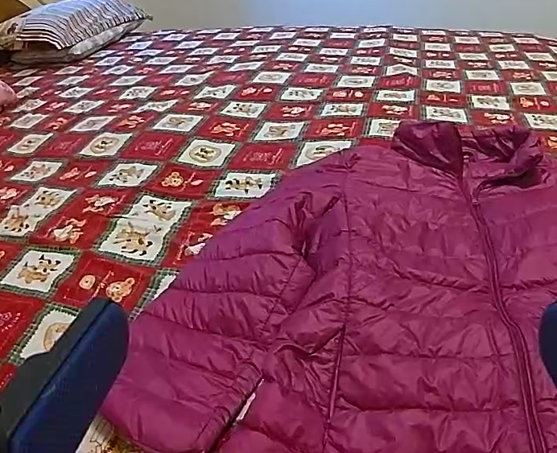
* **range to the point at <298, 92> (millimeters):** 1018
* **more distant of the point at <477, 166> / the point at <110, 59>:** point at <110, 59>
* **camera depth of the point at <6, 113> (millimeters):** 1068
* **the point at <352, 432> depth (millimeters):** 344
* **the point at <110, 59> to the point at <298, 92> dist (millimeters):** 721
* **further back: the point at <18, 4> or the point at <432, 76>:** point at <18, 4>
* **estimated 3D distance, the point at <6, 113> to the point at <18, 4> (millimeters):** 752
